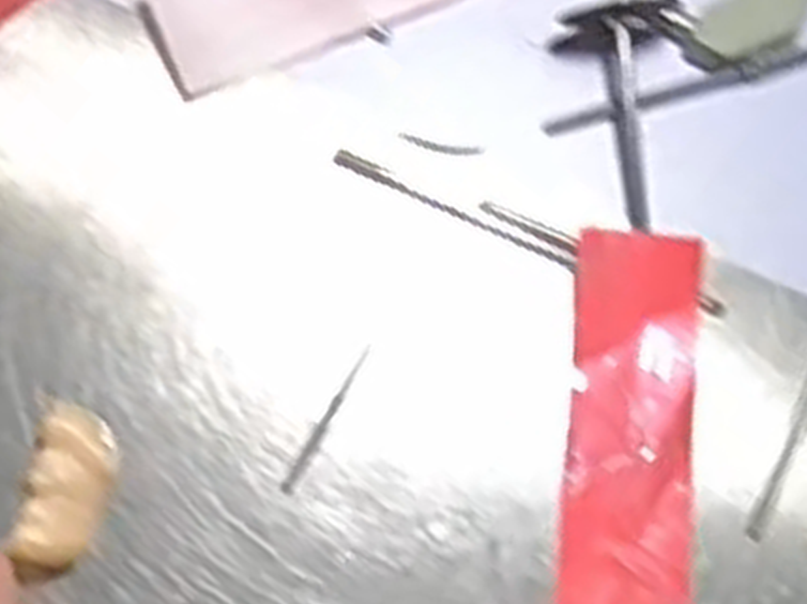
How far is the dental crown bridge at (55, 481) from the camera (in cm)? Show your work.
Edge pixels: (86, 408), (39, 583)
True span ≈ 2.9 cm
Span in the image = √((86 - 39)² + (583 - 408)²) = 181 px
Focal length ≈ 1500 px
Depth = focal length × true span / span in the image = 1500 × 2.9 / 181 = 24.0 cm
